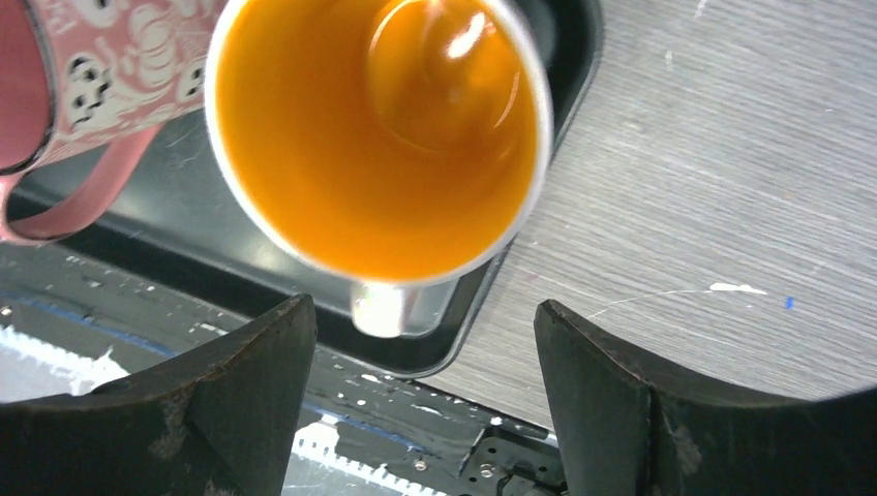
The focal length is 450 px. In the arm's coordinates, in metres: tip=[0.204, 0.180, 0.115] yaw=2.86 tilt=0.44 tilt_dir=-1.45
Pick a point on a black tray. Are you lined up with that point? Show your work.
Black tray: pixel (129, 245)
Going straight down, the gripper lands at: (462, 198)
Gap right in the image ≈ -0.219 m
Gap up in the image ≈ -0.045 m
Image right, in the arm's axes = (cos(yaw), sin(yaw)) = (cos(2.86), sin(2.86)) = (-0.961, 0.278)
Image up, in the arm's axes = (-sin(yaw), cos(yaw)) = (-0.278, -0.961)
Move = gap right * image right + gap up * image up = -0.219 * (-0.961, 0.278) + (-0.045) * (-0.278, -0.961) = (0.223, -0.018) m
Goal = tip + move = (0.204, 0.180) + (0.223, -0.018) = (0.427, 0.162) m
Distance to move = sqrt(0.223^2 + (-0.018)^2) = 0.224 m
Lined up (within 0.02 m)? 0.224 >= 0.02, so no
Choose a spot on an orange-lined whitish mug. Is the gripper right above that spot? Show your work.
Orange-lined whitish mug: pixel (379, 98)
Going straight down, the gripper lands at: (462, 198)
Gap right in the image ≈ -0.038 m
Gap up in the image ≈ 0.053 m
Image right, in the arm's axes = (cos(yaw), sin(yaw)) = (cos(2.86), sin(2.86)) = (-0.961, 0.278)
Image up, in the arm's axes = (-sin(yaw), cos(yaw)) = (-0.278, -0.961)
Move = gap right * image right + gap up * image up = -0.038 * (-0.961, 0.278) + 0.053 * (-0.278, -0.961) = (0.022, -0.061) m
Goal = tip + move = (0.204, 0.180) + (0.022, -0.061) = (0.226, 0.119) m
Distance to move = sqrt(0.022^2 + (-0.061)^2) = 0.065 m
Lined up (within 0.02 m)? 0.065 >= 0.02, so no
